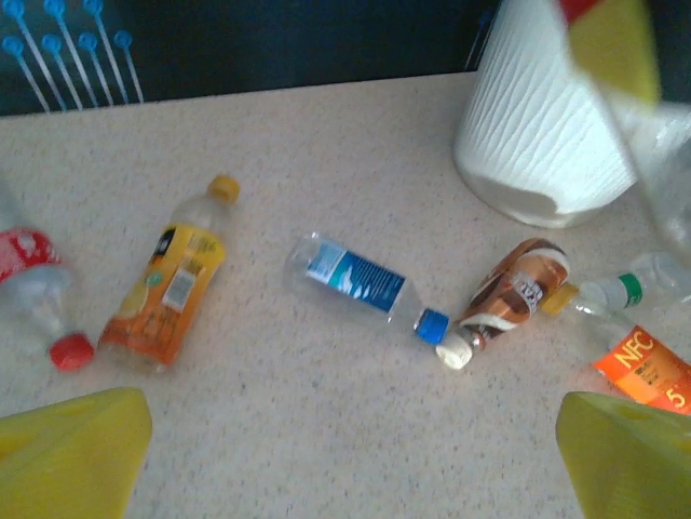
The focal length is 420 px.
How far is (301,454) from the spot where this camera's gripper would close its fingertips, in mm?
292

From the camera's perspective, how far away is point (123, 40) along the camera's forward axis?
1.595 ft

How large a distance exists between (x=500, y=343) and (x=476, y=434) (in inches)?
3.87

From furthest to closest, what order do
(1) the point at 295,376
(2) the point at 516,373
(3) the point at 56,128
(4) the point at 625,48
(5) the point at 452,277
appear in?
1. (3) the point at 56,128
2. (5) the point at 452,277
3. (2) the point at 516,373
4. (1) the point at 295,376
5. (4) the point at 625,48

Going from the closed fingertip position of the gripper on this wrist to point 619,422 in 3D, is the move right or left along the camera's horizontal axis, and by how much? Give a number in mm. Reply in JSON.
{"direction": "right", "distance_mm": 47}

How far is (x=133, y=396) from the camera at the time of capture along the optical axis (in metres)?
0.09

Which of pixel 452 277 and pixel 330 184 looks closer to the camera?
pixel 452 277

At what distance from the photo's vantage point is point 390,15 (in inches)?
22.53

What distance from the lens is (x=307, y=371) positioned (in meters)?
0.39

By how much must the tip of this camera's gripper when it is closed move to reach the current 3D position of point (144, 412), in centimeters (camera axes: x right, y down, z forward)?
(-4.7, 0.0, 0.1)

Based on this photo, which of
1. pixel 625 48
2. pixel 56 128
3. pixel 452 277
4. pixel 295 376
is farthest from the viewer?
pixel 56 128

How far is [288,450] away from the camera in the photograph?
0.35 metres

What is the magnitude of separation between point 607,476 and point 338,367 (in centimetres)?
33.1

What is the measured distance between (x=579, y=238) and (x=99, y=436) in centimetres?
56.6

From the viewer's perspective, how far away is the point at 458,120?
622mm

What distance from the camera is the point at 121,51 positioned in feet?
1.62

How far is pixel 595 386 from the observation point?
41.9 cm

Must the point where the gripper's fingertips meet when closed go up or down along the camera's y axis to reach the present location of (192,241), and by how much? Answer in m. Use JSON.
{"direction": "up", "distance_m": 0.050}

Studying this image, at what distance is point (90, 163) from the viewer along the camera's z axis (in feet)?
1.60

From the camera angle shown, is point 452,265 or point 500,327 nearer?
point 500,327

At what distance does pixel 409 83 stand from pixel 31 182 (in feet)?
1.72

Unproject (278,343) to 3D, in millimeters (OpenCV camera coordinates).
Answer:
(-64, 80, 401)

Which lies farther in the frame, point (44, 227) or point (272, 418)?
point (44, 227)

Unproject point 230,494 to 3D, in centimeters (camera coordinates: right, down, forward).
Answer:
(-9.1, 18.6, 32.9)

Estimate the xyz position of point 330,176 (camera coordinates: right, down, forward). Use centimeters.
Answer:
(-1.8, -10.3, 52.6)

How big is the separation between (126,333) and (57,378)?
94 millimetres

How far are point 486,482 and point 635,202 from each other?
44.6 cm
